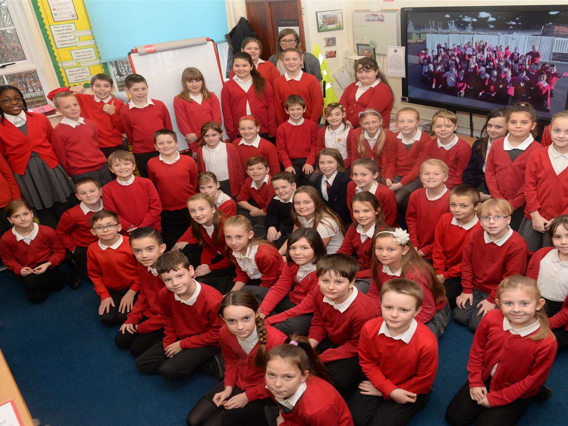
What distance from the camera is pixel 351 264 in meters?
2.25

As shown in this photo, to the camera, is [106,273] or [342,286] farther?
[106,273]

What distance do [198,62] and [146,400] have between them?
3.24 meters

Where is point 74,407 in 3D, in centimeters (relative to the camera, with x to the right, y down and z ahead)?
(-118, 110, 267)

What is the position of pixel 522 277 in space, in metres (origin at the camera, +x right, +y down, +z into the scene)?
(1.04, 0.28, 1.96)

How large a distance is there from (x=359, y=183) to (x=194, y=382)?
1.67m

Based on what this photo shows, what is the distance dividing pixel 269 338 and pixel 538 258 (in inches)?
59.3

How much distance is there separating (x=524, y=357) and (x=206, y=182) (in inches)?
94.1

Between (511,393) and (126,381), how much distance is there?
6.91ft

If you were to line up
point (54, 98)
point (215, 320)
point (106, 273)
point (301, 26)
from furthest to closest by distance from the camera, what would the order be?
point (301, 26) → point (54, 98) → point (106, 273) → point (215, 320)

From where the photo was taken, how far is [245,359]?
2311 mm

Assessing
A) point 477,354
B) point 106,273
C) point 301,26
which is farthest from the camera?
point 301,26

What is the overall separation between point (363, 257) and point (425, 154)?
1150 mm

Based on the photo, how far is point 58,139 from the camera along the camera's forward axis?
386cm

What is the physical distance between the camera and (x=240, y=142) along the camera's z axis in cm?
407

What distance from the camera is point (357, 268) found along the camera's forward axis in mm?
2346

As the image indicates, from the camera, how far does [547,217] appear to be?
2785 mm

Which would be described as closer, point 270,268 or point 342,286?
point 342,286

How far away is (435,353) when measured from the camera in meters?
2.00

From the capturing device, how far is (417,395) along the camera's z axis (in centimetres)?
213

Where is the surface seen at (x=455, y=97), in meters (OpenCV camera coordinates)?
(1.60, -1.08, 4.23)

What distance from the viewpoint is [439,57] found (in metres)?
4.24

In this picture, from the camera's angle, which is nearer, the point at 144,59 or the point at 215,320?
the point at 215,320
